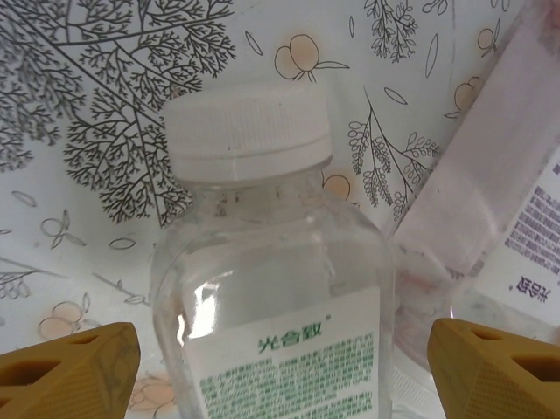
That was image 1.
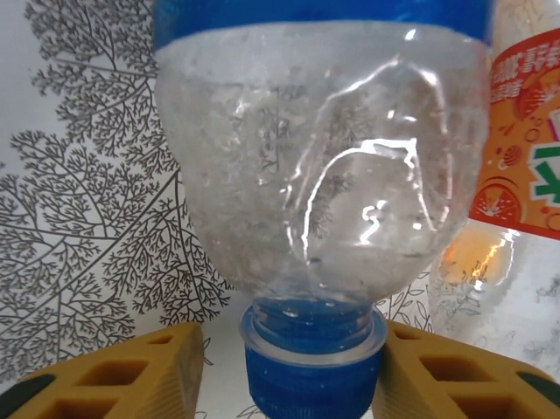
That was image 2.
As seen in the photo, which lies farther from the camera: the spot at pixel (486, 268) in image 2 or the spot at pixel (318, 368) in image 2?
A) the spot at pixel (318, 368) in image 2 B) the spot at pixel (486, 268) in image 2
B
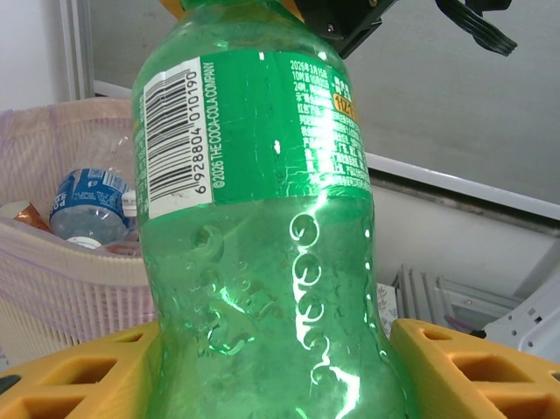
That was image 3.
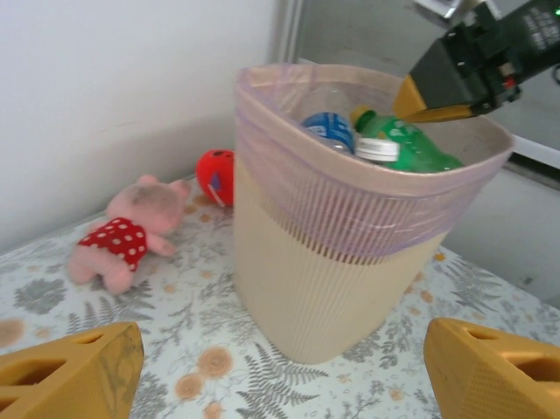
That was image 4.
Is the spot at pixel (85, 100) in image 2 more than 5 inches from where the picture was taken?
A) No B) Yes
A
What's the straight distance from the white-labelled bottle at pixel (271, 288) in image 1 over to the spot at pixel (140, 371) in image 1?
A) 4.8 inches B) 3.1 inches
B
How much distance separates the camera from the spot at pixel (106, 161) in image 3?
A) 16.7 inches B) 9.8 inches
A
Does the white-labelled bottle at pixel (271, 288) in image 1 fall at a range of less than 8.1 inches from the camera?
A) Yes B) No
A
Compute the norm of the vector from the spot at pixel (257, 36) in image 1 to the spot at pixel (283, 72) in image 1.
0.5 inches.
